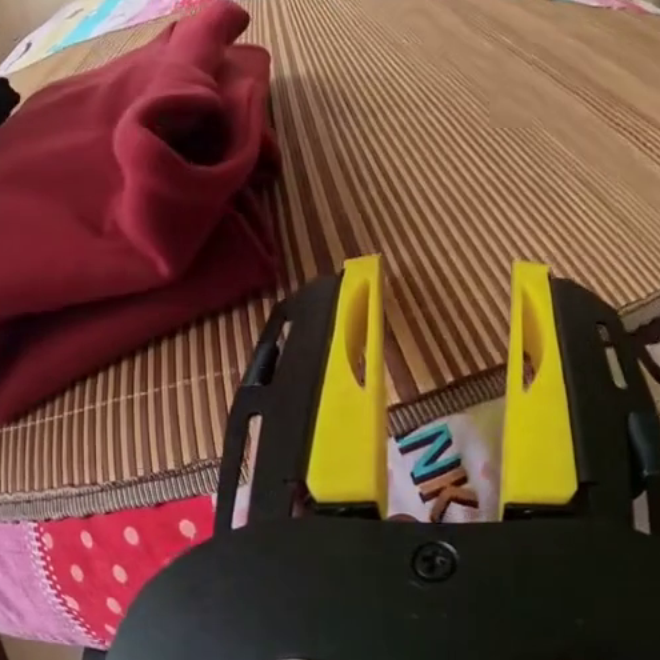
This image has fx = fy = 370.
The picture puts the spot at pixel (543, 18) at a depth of 0.620 metres.
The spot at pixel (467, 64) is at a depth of 0.450 metres.
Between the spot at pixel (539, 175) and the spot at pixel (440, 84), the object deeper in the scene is the spot at pixel (440, 84).
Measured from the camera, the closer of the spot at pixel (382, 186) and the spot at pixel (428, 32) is the spot at pixel (382, 186).
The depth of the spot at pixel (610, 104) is 0.364 metres.
